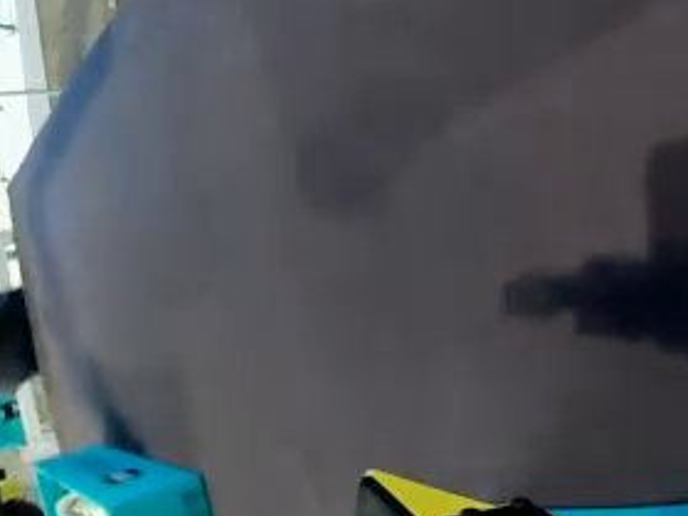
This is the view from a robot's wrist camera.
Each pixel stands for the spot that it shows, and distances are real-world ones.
**Measure pixel (353, 134) to pixel (474, 225), straight line.**
Straight-line distance, pixel (353, 134) to pixel (474, 225): 0.125 m.

**Straight-line distance, pixel (70, 112) to pixel (20, 132)?**
Pixel (70, 112) and pixel (20, 132) sit about 2.519 m from each other.

**Quick check: how far is pixel (499, 149) from pixel (573, 188)?**
The distance from pixel (499, 149) to pixel (573, 188) is 0.058 m.

